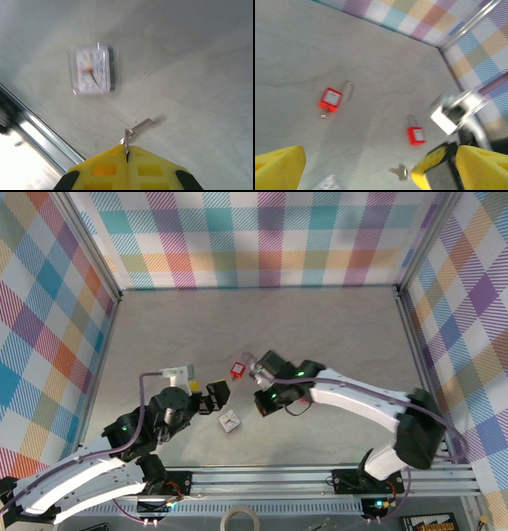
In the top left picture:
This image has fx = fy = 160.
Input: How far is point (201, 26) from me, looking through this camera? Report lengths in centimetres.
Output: Looks like 16.8 centimetres.
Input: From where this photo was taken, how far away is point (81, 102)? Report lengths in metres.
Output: Roughly 0.235 metres from the viewpoint.
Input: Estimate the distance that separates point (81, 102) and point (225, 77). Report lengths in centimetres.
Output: Roughly 19.0 centimetres in a straight line.
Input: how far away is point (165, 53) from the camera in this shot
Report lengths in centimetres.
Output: It's 18.5 centimetres away.
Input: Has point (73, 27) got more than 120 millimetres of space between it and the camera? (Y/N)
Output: Y
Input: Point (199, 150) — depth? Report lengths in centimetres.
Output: About 18.6 centimetres.
